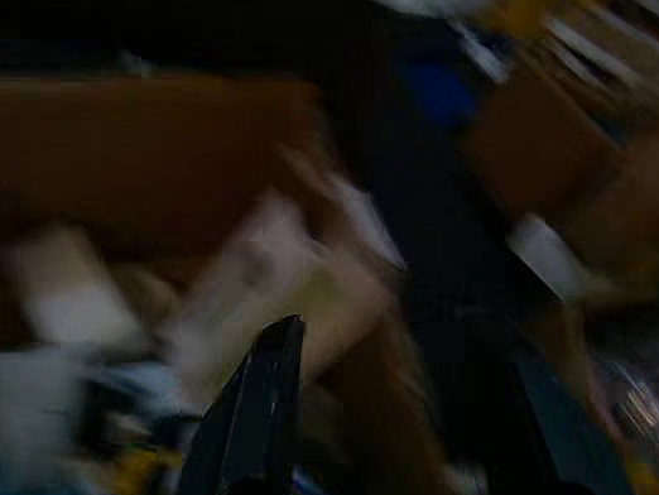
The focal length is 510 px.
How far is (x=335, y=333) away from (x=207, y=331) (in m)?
0.096

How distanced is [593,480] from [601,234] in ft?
2.662

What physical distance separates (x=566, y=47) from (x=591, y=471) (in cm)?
90.3

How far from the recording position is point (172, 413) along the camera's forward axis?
284mm

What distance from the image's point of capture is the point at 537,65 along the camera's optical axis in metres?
0.842

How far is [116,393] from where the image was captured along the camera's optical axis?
0.289m

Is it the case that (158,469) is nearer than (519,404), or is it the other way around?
(519,404)

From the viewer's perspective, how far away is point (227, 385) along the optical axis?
8.4 cm

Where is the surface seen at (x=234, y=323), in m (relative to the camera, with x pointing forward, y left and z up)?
(0.271, 0.050, -0.040)

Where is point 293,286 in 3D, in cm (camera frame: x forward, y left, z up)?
(24.4, 1.7, -1.8)

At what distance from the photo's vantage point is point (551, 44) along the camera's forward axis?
32.83 inches

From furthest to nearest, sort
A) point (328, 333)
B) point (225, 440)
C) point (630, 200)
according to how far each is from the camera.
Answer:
point (630, 200), point (328, 333), point (225, 440)

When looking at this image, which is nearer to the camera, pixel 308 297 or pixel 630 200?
pixel 308 297

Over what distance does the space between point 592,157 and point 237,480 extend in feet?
2.761

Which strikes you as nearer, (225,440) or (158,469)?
(225,440)

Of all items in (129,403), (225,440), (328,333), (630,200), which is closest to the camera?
(225,440)

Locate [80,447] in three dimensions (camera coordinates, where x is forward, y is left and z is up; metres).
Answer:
(0.266, 0.130, -0.104)

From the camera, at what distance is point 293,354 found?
94 millimetres

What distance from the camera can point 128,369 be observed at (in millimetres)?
302

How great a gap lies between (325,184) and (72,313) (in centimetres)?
16.6

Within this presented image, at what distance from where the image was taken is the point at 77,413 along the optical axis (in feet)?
0.901

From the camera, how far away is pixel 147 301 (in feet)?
1.154

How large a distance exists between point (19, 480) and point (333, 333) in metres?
0.175
